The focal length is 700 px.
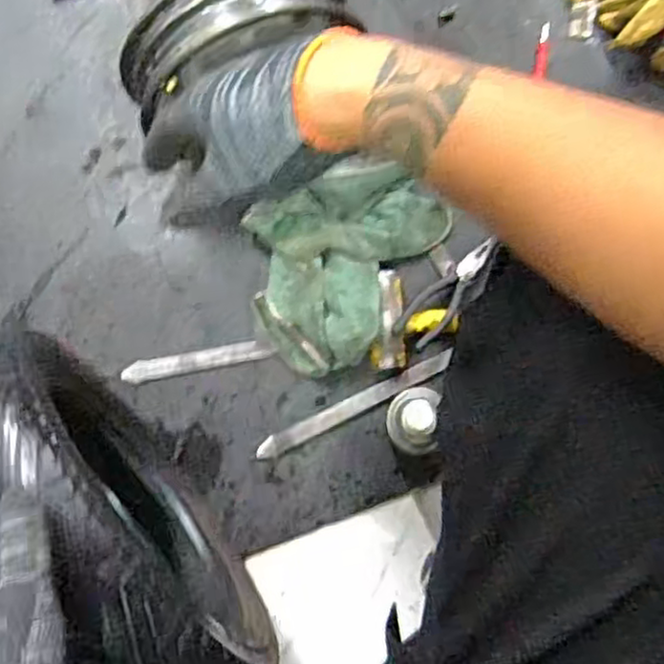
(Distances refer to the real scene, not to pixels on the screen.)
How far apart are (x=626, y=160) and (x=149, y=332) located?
2.180 feet

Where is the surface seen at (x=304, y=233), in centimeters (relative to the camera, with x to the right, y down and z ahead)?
(-3.2, -11.6, 80.9)

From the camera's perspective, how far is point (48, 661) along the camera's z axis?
1.261 feet

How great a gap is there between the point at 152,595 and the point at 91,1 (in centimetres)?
77.5

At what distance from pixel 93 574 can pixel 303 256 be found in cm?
45.3

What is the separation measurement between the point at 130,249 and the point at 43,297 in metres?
0.120

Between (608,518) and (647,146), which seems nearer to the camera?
(647,146)

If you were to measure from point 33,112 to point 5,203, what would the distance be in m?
0.127

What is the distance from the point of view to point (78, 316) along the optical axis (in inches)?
33.58

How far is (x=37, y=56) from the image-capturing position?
2.943 ft

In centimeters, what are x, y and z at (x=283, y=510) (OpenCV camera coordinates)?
(-5.5, 19.8, 81.0)

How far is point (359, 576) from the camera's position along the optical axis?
0.800 metres

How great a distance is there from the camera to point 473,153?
30.3 cm

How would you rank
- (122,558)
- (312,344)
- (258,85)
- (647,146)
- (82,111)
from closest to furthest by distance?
(647,146)
(258,85)
(122,558)
(312,344)
(82,111)

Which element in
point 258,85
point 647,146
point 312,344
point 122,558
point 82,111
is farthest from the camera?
point 82,111

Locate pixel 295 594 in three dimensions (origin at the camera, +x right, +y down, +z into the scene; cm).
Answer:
(-4.0, 28.5, 80.2)

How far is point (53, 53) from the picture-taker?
2.938 feet

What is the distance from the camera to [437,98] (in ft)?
0.972

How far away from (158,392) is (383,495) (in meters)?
0.285

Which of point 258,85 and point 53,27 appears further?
point 53,27

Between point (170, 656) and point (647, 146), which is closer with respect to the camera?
point (647, 146)

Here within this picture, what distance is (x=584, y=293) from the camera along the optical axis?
1.026ft

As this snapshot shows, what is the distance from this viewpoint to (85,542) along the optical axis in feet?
1.478
